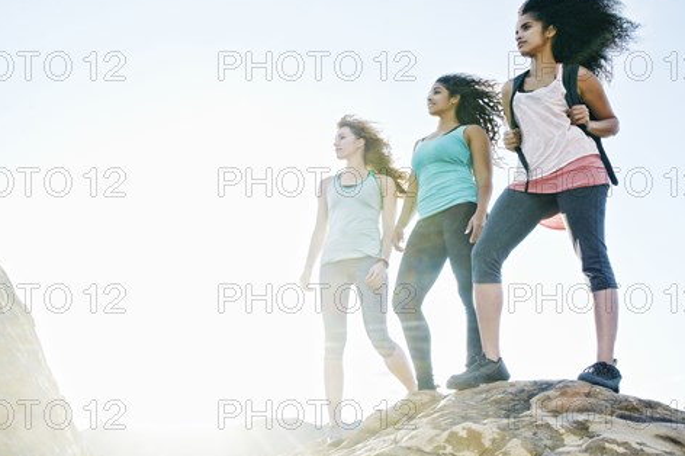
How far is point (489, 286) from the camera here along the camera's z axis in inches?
170

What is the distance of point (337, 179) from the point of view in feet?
19.7

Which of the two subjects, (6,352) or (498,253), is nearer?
(6,352)

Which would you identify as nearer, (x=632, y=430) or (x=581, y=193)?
(x=632, y=430)

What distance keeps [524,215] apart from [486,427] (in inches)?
59.2

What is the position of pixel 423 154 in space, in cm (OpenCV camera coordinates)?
(65, -59, 532)

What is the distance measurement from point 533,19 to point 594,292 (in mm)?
1987

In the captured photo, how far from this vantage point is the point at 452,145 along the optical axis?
5.21 meters

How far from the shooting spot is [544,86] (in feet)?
14.7

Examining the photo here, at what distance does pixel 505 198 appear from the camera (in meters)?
4.47

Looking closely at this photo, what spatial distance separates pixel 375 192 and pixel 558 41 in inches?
77.2

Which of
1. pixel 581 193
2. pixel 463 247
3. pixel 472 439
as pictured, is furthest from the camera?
pixel 463 247

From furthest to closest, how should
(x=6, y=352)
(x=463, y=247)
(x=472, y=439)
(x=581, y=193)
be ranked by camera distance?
(x=463, y=247)
(x=581, y=193)
(x=472, y=439)
(x=6, y=352)

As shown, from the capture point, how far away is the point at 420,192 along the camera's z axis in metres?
5.32

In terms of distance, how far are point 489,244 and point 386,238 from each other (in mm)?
1412

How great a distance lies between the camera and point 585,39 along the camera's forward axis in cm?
472

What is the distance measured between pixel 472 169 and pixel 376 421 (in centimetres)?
210

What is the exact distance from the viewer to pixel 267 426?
6.45m

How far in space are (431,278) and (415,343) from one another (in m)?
0.52

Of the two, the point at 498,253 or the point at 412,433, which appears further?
the point at 498,253

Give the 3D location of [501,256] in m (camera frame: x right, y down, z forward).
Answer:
(1.05, 0.19, 4.35)

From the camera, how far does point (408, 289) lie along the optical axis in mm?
5149

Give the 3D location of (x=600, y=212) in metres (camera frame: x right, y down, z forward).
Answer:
(1.64, -0.10, 4.19)
